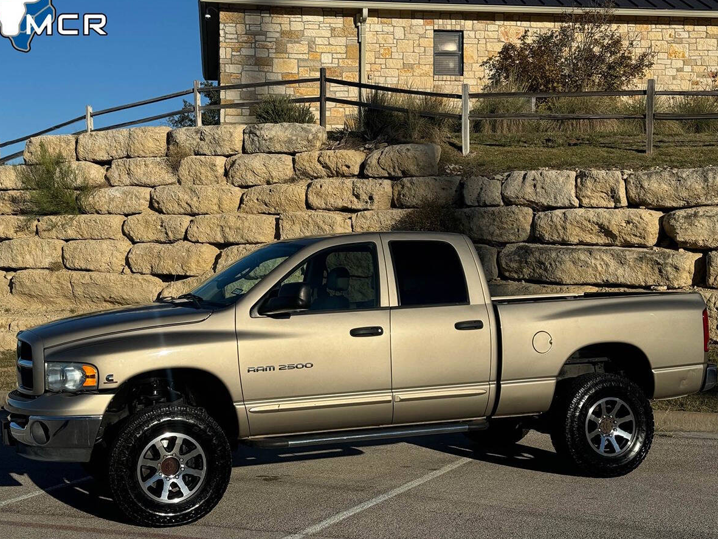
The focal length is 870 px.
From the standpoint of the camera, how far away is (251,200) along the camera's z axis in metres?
15.9

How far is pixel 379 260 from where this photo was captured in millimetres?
6810

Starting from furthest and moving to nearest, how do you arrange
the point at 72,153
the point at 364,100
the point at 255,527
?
1. the point at 364,100
2. the point at 72,153
3. the point at 255,527

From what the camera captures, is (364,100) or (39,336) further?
(364,100)

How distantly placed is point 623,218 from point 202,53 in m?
19.6

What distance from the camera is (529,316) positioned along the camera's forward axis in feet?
22.7

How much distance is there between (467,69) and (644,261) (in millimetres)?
12999

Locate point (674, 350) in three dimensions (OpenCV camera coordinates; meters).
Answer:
(2.61, 0.67, 7.25)

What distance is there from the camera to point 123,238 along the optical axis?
16930 millimetres

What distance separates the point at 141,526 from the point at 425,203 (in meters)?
9.42

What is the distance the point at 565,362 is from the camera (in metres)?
7.05

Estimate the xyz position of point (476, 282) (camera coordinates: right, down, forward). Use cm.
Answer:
(94, 10, 698)

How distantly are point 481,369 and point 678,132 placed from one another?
11.8 metres

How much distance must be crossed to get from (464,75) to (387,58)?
219 centimetres

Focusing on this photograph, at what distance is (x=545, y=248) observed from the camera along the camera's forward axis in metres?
13.0

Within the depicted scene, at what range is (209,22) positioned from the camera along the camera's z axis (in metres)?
25.2

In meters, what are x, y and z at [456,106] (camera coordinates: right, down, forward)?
(2.48, -4.15, 22.29)

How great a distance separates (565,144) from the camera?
16159 mm

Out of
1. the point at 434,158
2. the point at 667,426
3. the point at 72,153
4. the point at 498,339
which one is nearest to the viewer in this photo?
the point at 498,339

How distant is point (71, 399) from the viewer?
5787mm

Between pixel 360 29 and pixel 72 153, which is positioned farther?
pixel 360 29

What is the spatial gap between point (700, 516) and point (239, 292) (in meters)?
3.67
